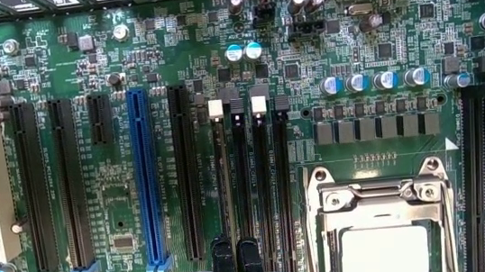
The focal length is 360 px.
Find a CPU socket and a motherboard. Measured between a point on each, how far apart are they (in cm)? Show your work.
CPU socket: at (383, 232), depth ≈ 17.6 cm
Motherboard: at (117, 137), depth ≈ 18.5 cm
Gap in the image plane ≈ 14.3 cm
Depth gap = 18.5 − 17.6 = 0.9 cm
Distance = √(gap in the image plane² + depth gap²) = √(14.3² + 0.9²) = 14.3 cm
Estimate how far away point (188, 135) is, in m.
0.177
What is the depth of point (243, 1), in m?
0.171
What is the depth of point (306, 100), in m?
0.176
